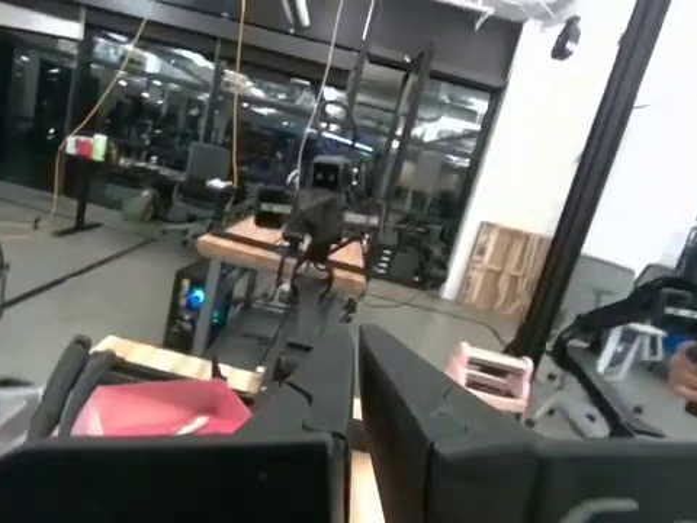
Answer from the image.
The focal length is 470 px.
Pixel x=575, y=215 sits 2.4 feet from the camera.
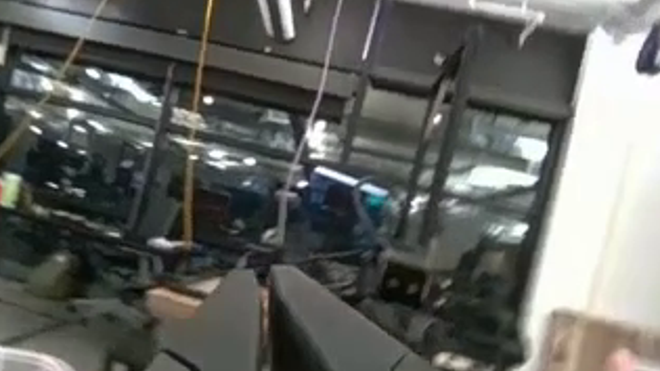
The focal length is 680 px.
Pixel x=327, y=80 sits 16.8 feet from the camera.
